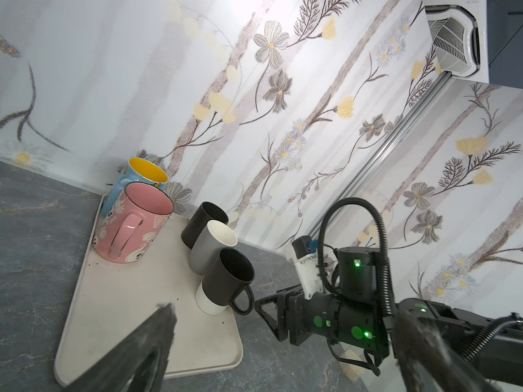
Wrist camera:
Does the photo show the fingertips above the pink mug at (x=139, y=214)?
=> No.
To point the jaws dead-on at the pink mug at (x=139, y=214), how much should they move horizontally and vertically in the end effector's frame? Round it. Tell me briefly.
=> You'd move 9 in to the left and 4 in down.
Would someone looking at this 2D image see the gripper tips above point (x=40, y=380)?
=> Yes.
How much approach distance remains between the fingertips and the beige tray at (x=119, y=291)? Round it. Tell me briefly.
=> 8 in in the pointing direction.
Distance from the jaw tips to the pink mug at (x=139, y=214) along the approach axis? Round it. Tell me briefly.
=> About 10 in.
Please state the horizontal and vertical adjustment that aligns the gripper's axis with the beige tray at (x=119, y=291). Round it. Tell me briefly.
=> You'd move 10 in to the left and 8 in down.
